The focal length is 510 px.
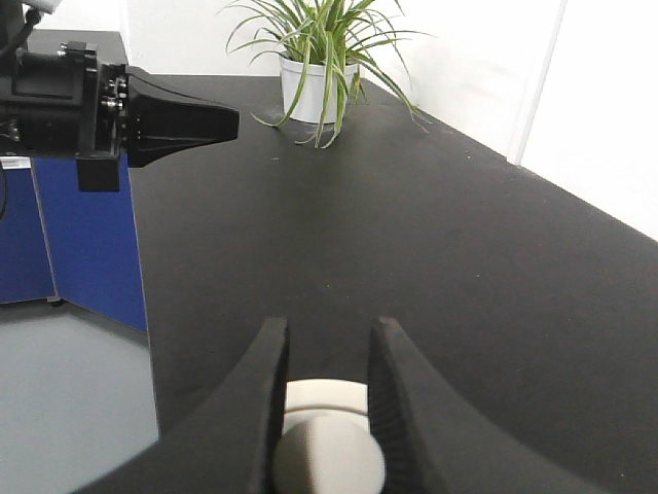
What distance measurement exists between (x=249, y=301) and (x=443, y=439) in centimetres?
49.6

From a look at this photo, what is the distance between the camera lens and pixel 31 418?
128.2 cm

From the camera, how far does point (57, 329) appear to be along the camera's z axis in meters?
1.564

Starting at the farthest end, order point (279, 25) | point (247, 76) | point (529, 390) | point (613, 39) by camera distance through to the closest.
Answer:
point (247, 76)
point (279, 25)
point (613, 39)
point (529, 390)

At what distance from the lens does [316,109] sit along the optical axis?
1.130m

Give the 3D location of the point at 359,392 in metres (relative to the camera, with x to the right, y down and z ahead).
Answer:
(0.011, 0.063, 0.195)

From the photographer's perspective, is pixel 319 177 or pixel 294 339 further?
pixel 319 177

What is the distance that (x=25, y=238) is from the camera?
1499mm

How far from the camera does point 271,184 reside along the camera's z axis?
2.735 ft

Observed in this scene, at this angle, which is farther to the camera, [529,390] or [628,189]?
[628,189]

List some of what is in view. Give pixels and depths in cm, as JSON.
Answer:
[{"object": "potted plant", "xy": [321, 64], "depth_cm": 108.7}, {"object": "blue cabinet", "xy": [72, 242], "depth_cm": 147.8}]

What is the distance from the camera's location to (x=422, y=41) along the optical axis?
1328 mm

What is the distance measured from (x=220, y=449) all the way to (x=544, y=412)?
1.508 ft

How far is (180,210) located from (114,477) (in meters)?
0.690

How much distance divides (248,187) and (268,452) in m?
0.754

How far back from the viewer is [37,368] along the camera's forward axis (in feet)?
4.670

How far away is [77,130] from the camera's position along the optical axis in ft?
0.984

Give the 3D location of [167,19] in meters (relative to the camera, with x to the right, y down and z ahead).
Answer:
(-0.430, -0.547, 1.335)
